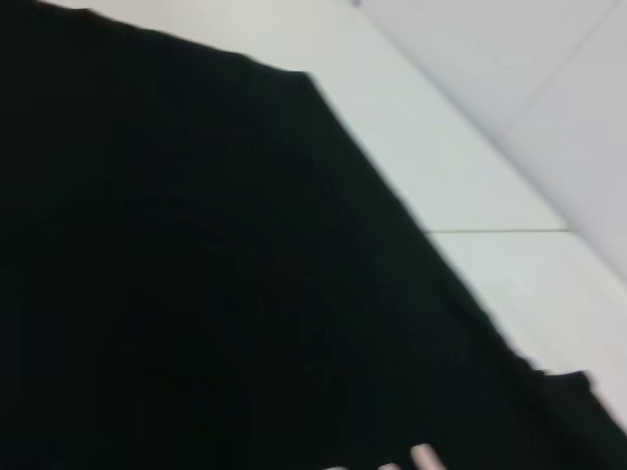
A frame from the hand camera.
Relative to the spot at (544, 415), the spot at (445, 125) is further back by 42cm.
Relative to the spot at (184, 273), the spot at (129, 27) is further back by 19cm.
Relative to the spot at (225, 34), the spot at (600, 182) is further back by 17cm.
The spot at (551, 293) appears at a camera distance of 65cm.
